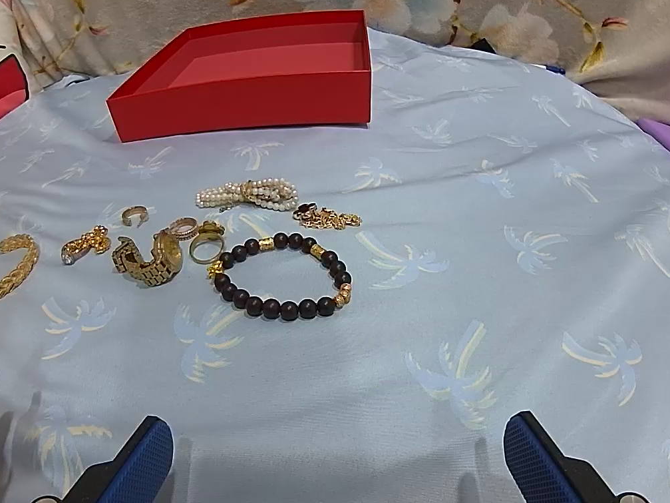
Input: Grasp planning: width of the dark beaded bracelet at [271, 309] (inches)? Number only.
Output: 2.6
